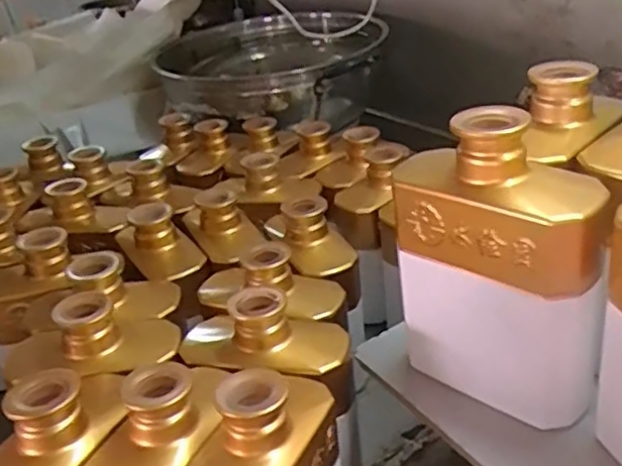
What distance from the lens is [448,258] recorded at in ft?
1.095

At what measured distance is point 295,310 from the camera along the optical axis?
1.420ft

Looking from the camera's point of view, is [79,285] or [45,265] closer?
[79,285]

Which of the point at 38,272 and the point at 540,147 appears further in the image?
the point at 38,272

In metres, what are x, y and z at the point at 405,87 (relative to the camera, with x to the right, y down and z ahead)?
(0.132, -0.203, 0.872)

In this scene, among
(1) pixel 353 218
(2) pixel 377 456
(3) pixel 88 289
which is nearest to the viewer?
(3) pixel 88 289

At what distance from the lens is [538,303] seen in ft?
1.001

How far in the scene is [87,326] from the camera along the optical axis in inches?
15.91

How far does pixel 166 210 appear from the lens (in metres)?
0.518

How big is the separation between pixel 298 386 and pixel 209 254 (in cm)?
19.9

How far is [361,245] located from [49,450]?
32.5 cm

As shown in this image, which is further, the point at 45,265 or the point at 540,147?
the point at 45,265

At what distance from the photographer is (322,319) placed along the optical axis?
0.432 metres

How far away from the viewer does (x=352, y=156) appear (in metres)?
0.642

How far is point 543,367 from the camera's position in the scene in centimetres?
32.0

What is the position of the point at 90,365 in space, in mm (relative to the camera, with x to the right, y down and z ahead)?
(-142, 85, 410)

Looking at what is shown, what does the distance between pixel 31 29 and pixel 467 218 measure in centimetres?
106.0

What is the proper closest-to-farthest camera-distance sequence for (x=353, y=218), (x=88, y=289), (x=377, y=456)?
(x=88, y=289) < (x=377, y=456) < (x=353, y=218)

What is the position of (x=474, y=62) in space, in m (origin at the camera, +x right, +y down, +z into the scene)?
(0.234, -0.246, 0.894)

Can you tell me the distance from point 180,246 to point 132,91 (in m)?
0.448

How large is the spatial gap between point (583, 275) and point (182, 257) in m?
0.347

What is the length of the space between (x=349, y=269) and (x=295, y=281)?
0.176 ft

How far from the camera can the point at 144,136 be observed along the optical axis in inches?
35.08
